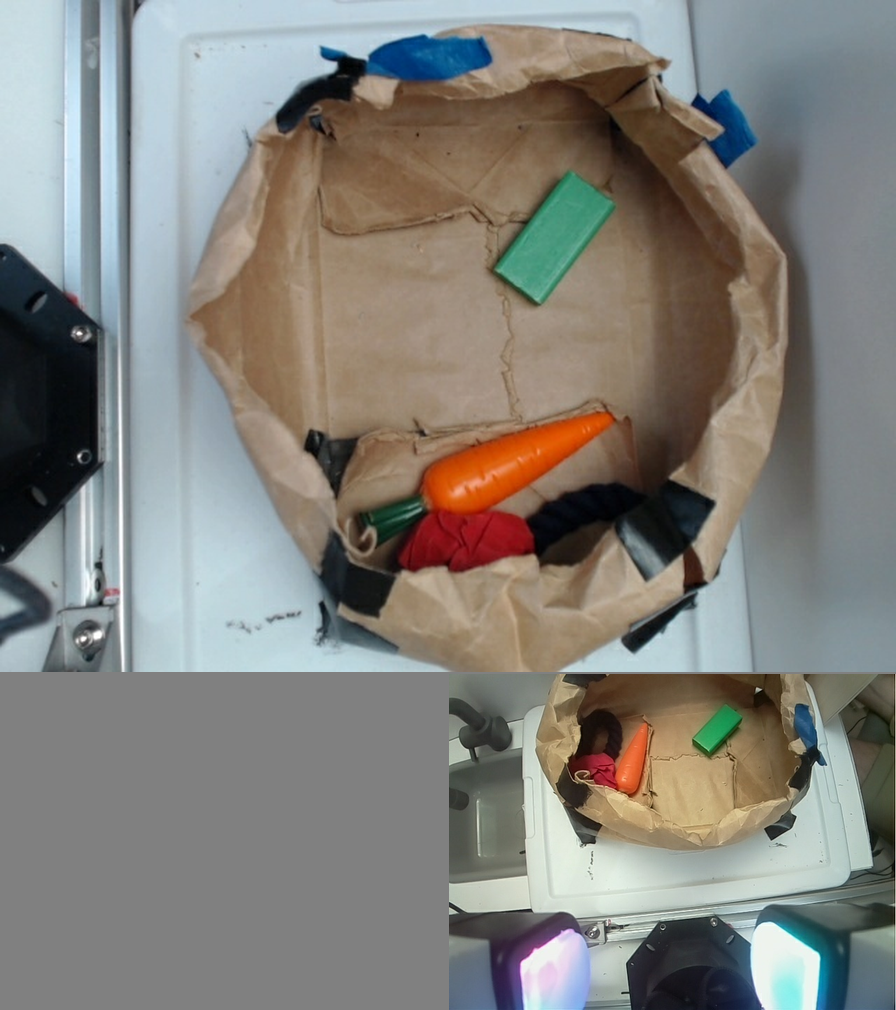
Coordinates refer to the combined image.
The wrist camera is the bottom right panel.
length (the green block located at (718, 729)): 6.7 cm.
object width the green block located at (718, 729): 3.1 cm.
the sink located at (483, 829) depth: 34.0 cm.
